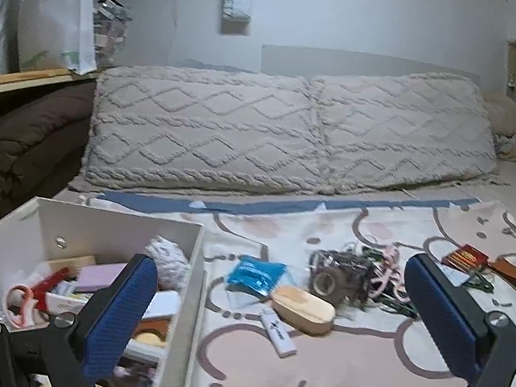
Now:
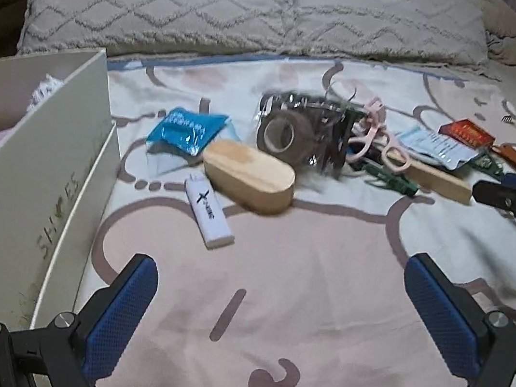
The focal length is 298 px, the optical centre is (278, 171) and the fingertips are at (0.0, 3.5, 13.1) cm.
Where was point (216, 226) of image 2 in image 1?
[285, 344]
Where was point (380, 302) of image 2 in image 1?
[389, 385]
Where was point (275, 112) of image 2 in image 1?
[320, 268]
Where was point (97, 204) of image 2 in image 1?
[190, 325]
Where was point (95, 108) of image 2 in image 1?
[202, 267]
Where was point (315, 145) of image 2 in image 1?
[347, 291]
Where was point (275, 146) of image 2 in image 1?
[321, 291]
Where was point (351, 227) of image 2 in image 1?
[371, 341]
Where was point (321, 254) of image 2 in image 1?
[351, 358]
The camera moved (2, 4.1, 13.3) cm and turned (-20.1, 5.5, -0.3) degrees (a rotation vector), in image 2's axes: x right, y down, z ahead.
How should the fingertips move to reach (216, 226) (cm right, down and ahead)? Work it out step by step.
Match in image 1: (285, 344)
Lens distortion: too large to triangulate
Depth by eye: about 20.4 cm
Right of the camera: about -4.4 cm
Down from the camera: about 3.9 cm
From the fingertips = (right, down, depth) - fingertips = (-4.4, 3.9, 20.4) - (0.0, 3.5, 13.1) = (-4.4, 0.4, 7.3) cm
Would closing now pinch that exact spot? no
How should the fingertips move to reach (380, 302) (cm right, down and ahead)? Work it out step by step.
Match in image 1: (389, 385)
Lens distortion: too large to triangulate
Depth by eye: about 16.6 cm
Right of the camera: about 6.4 cm
Down from the camera: about 8.2 cm
From the fingertips = (right, down, depth) - fingertips = (6.4, 8.2, 16.6) - (0.0, 3.5, 13.1) = (6.4, 4.7, 3.5) cm
Would closing now pinch that exact spot? no
